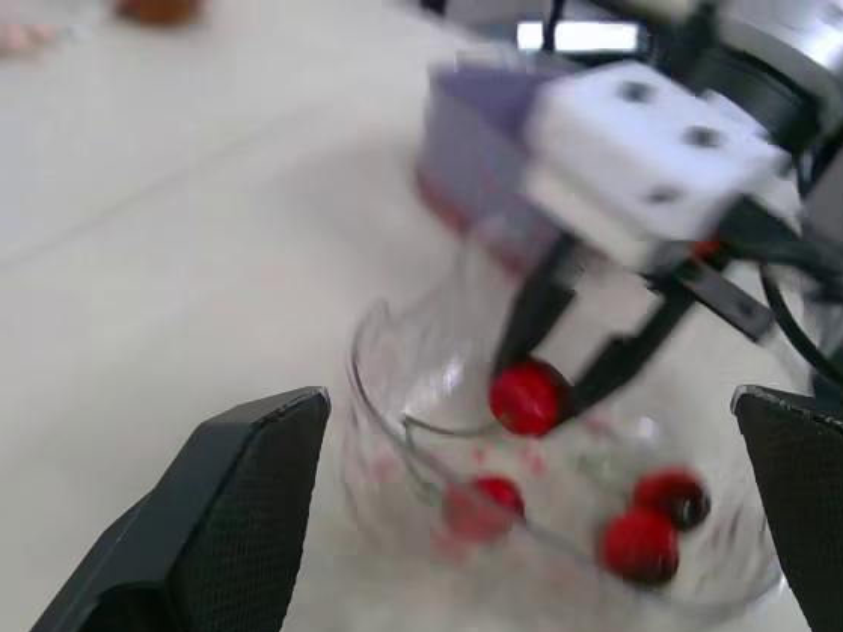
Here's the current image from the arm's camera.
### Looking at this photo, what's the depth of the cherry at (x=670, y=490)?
24 cm

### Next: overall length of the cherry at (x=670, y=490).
3 cm

